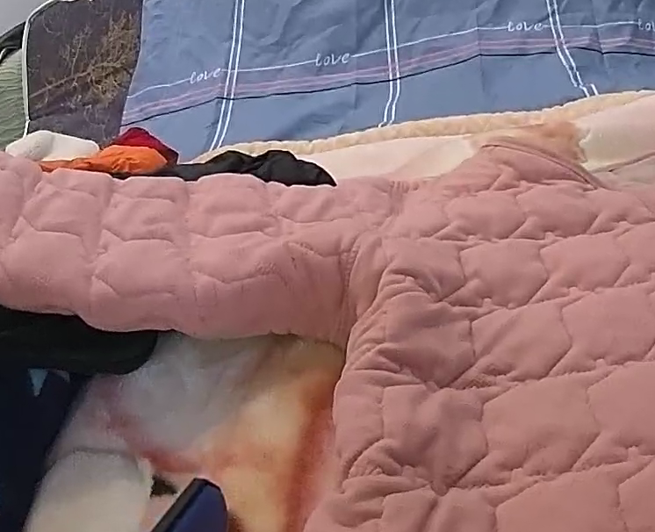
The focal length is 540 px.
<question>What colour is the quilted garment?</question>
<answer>Dusty pink</answer>
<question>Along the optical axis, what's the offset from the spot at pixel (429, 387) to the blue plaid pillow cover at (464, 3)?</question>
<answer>704mm</answer>
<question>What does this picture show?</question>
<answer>A quilted garment is spread out over soft bedding, with a patterned cloth and some other fabrics behind it.</answer>
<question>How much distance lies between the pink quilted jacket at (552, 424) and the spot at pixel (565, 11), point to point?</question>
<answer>951mm</answer>
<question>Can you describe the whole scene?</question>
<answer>A quilted garment with a long sleeve lies across a soft, pale blanket. Behind it are a few crumpled pieces of cloth and a checked fabric with words printed on it. Dark items are partly in view at the lower left.</answer>
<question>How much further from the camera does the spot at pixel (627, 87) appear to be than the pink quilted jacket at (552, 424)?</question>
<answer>571mm</answer>
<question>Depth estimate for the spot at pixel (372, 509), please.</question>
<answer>193mm</answer>
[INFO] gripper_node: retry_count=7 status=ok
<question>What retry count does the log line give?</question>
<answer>The log line gives a retry count of 7.</answer>
